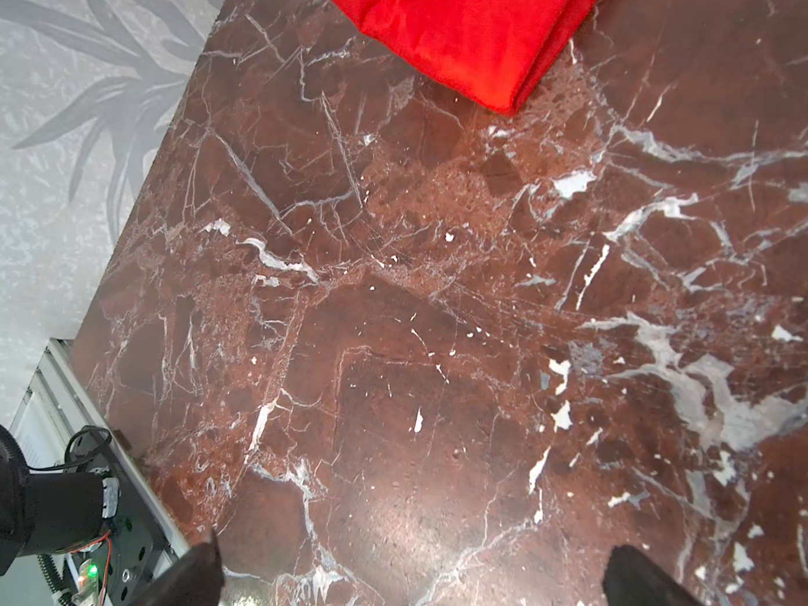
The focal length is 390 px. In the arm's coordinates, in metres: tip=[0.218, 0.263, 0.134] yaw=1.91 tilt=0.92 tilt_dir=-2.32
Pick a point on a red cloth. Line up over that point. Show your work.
Red cloth: pixel (482, 39)
Spot straight below the gripper: (535, 514)
Gap right in the picture ~ 0.001 m
Gap up in the picture ~ 0.274 m
Picture right, in the arm's axes = (cos(yaw), sin(yaw)) = (cos(1.91), sin(1.91)) = (-0.333, 0.943)
Picture up, in the arm's axes = (-sin(yaw), cos(yaw)) = (-0.943, -0.333)
Move = gap right * picture right + gap up * picture up = 0.001 * (-0.333, 0.943) + 0.274 * (-0.943, -0.333) = (-0.259, -0.090) m
New position = tip + move = (0.218, 0.263) + (-0.259, -0.090) = (-0.041, 0.173) m
Distance to move = sqrt((-0.259)**2 + (-0.090)**2) = 0.274 m
Lined up to begin with (within 0.02 m)? 0.274 >= 0.02, so no
